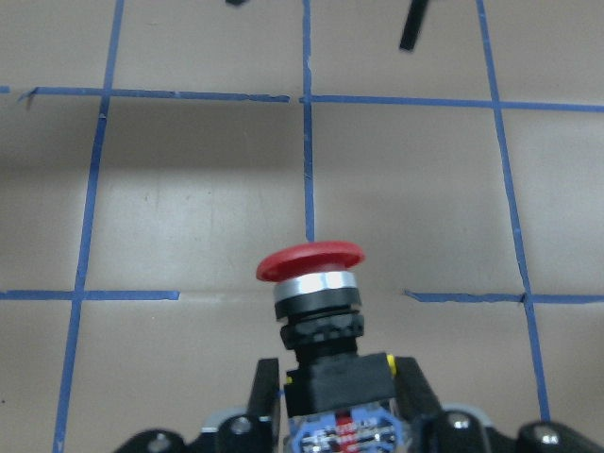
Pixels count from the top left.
sensor-to-pixel (562, 88) distance - 22.3 inches
direct distance pixel (450, 438)–pixel (360, 191) - 16.2 inches
pixel (114, 165) depth - 19.4 inches
pixel (450, 438) compared to pixel (149, 329), nearer - pixel (450, 438)
